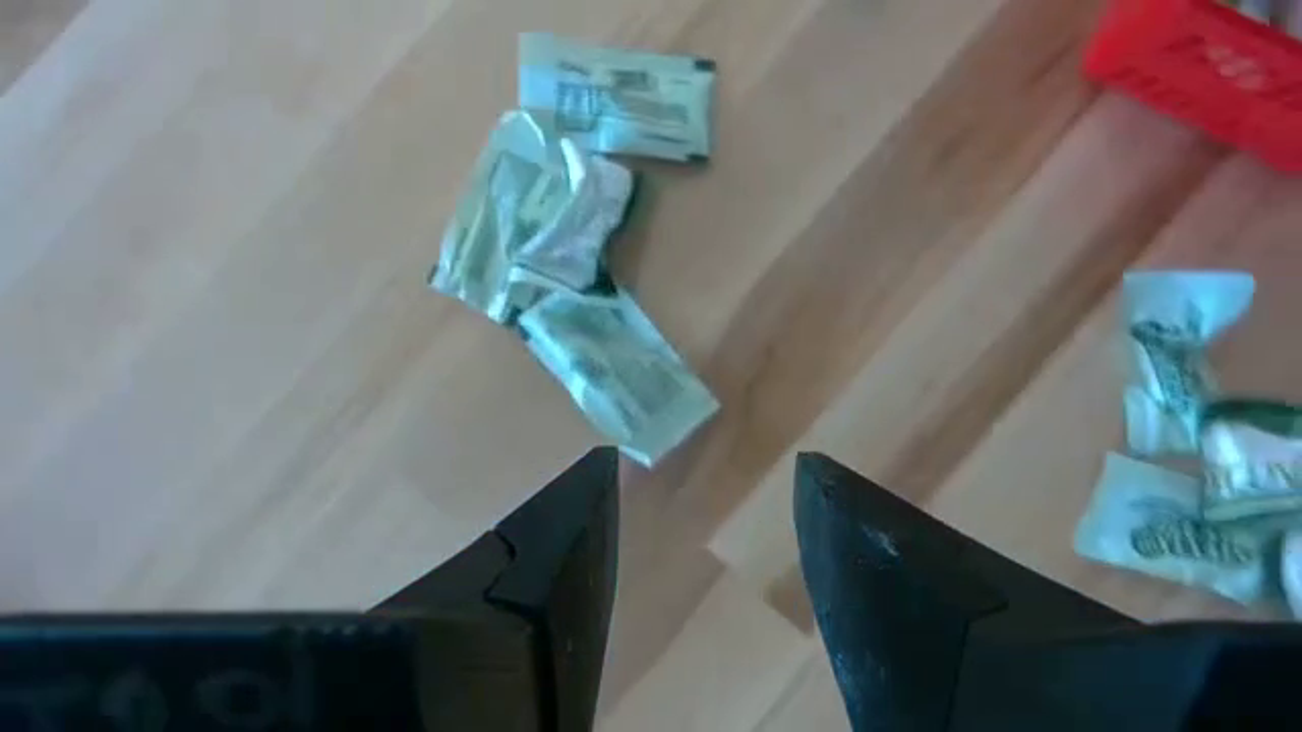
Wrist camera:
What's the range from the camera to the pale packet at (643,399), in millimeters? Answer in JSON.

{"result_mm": 206}

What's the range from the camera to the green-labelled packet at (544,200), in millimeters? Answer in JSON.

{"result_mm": 210}

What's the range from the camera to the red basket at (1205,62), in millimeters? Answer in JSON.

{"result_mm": 177}

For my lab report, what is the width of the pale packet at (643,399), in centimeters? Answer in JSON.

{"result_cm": 3.5}

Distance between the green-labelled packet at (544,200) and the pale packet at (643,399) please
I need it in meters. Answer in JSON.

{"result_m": 0.071}

